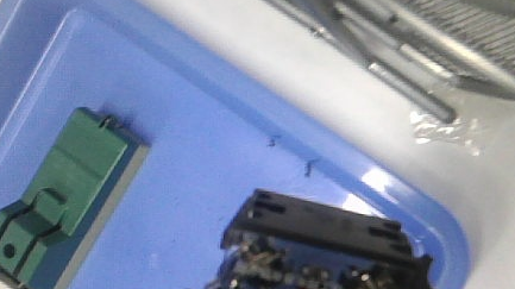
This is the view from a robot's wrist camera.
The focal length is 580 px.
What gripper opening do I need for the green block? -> Close to 5.0 centimeters.
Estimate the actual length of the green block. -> I make the green block about 11.2 centimeters.
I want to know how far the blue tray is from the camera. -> 39.0 centimeters or so.
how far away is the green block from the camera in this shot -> About 34.7 centimeters.
